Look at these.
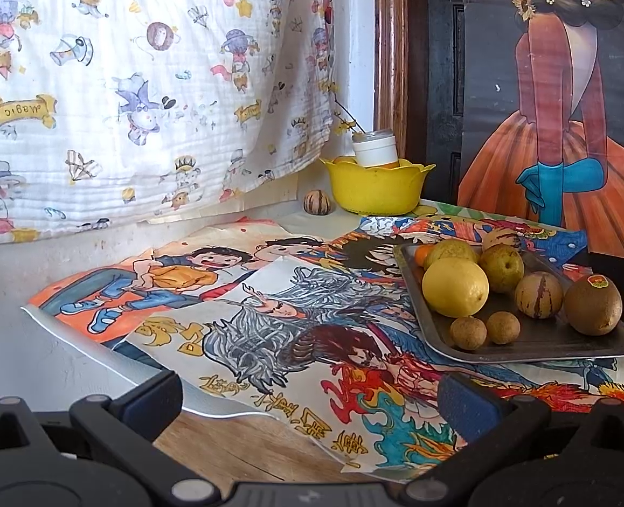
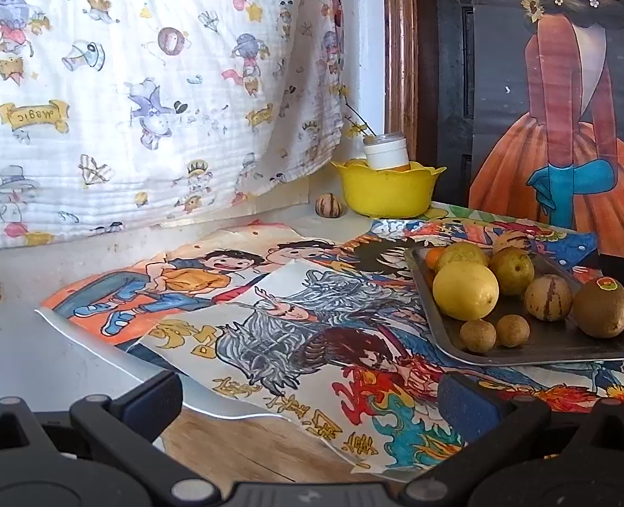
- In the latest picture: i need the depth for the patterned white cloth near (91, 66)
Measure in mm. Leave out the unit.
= 304
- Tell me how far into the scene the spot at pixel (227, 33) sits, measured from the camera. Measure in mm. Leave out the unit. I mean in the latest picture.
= 431
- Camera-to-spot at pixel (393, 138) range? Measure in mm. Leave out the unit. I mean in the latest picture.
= 712
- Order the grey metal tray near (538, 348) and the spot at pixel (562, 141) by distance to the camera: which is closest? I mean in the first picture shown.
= grey metal tray near (538, 348)
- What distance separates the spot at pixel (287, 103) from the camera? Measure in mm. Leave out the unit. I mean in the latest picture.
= 633
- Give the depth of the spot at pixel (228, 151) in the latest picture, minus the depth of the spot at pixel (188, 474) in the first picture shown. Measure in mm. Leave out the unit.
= 414
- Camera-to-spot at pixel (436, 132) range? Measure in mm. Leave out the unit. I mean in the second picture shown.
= 1030
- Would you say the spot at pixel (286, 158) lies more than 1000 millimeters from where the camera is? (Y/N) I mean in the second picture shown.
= N
